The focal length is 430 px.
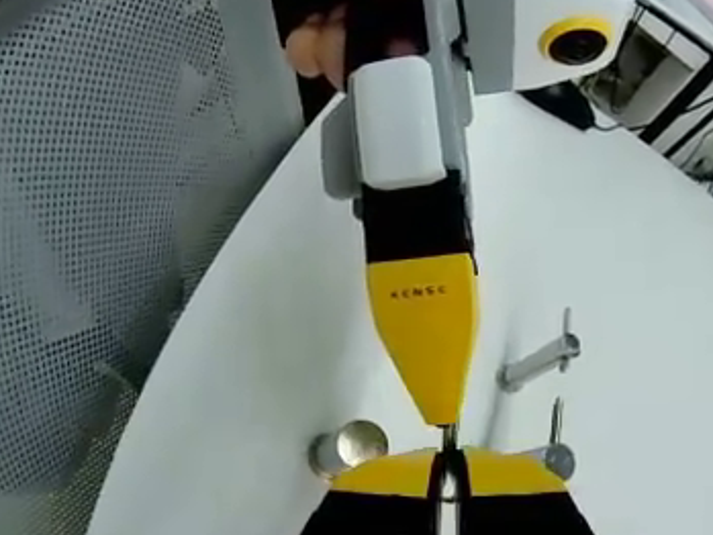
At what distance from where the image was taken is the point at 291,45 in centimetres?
15.1

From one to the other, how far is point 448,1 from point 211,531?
0.229 m

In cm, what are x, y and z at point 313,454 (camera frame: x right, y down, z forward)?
(-2.4, 9.1, 19.8)

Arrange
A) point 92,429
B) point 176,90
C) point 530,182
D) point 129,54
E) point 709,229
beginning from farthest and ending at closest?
point 709,229 → point 530,182 → point 92,429 → point 176,90 → point 129,54

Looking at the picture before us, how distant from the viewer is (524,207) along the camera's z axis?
32.5 cm

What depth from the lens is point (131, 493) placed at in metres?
0.165

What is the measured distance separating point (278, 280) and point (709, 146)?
2.296 m

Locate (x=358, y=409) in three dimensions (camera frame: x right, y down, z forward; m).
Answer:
(-0.001, 0.074, 0.217)

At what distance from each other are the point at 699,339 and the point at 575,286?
16.9 centimetres

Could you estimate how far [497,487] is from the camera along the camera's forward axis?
8.1 centimetres

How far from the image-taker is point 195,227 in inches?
10.53

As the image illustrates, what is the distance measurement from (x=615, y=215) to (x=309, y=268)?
11.89 inches

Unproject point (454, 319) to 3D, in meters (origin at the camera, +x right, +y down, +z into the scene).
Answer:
(0.022, 0.012, 0.096)

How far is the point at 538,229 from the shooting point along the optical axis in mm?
318

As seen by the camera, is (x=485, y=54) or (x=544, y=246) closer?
(x=485, y=54)

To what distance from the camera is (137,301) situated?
24.6 cm

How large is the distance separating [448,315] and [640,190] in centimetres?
43.1

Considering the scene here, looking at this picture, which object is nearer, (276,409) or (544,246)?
(276,409)

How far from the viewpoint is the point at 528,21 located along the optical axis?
11.5cm

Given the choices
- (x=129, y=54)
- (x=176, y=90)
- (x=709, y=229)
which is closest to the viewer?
(x=129, y=54)

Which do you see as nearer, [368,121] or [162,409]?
[368,121]

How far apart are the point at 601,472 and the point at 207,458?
23.8 cm

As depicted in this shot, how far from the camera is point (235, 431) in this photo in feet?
0.642
